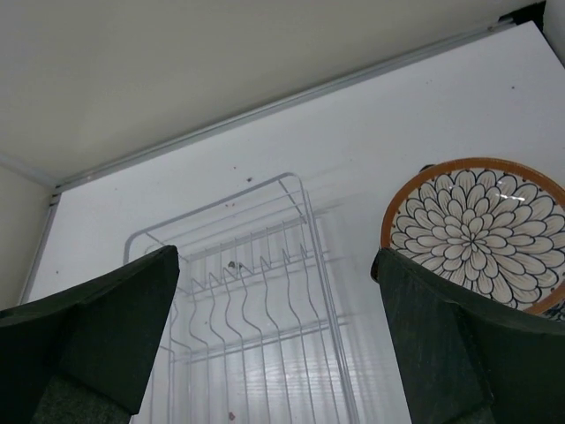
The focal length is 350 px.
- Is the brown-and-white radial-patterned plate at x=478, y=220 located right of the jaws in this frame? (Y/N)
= Y
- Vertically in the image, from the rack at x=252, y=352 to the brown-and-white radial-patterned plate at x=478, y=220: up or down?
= up
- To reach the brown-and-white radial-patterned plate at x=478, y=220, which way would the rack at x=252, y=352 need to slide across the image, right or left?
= right
